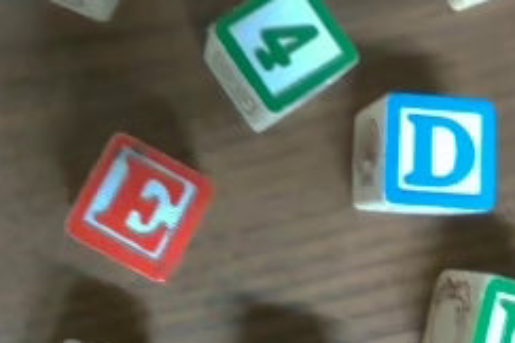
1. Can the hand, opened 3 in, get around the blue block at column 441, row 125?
Yes
